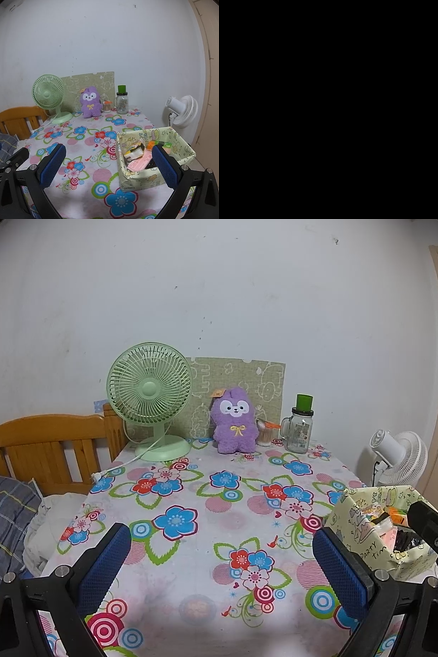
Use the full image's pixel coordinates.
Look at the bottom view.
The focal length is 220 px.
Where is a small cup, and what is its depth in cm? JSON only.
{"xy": [265, 435], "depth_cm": 72.5}
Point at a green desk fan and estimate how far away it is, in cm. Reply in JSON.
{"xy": [151, 399], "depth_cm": 49.4}
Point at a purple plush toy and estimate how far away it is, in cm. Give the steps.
Location: (234, 425)
Opposite edges: (215, 423), (254, 418)
Span in pixels = √((254 − 215)² + (423 − 418)²) = 39 px
Real span ≈ 12.3 cm
Distance from the camera = focal length × real span / span in pixels = 220 × 12.3 / 39 = 69.4 cm
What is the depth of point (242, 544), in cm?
34.6
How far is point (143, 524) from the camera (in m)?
0.376
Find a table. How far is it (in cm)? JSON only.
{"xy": [182, 491], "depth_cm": 48.3}
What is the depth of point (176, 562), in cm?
30.7
